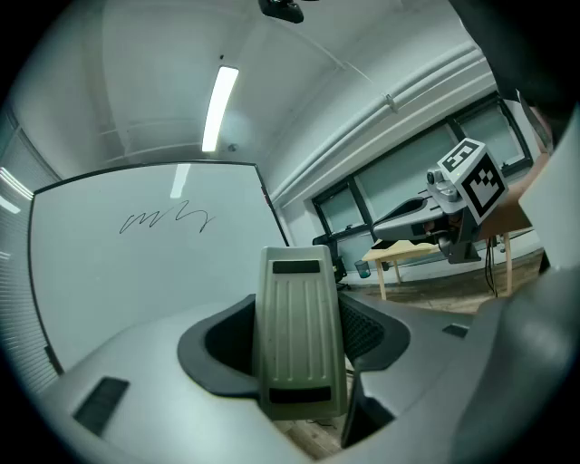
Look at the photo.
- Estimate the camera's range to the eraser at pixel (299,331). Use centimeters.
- It's roughly 7.0cm from the lens.
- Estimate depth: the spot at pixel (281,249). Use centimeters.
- 9.9cm.
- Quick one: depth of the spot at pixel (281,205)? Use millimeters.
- Roughly 3286mm from the viewpoint.
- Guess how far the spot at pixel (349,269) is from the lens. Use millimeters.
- Somewhere near 2707mm.
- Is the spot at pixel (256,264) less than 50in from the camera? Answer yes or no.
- yes
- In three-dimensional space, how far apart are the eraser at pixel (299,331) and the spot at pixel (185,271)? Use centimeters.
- Best guess: 55.3cm.
